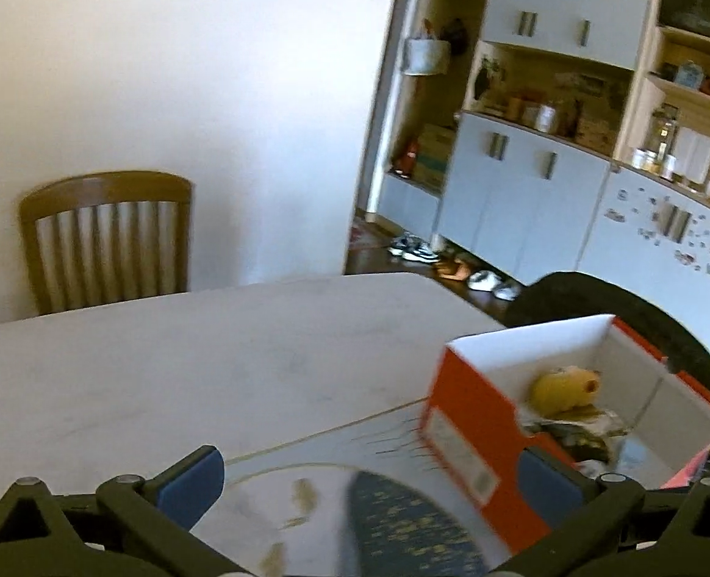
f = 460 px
| range pixel [687, 521] to pixel [305, 115] (centimetres) | 131.9 |
| pixel [135, 202] vs pixel [687, 521] nearer camera | pixel [687, 521] |
| measured depth of pixel [626, 84] (centimetres) | 193.1 |
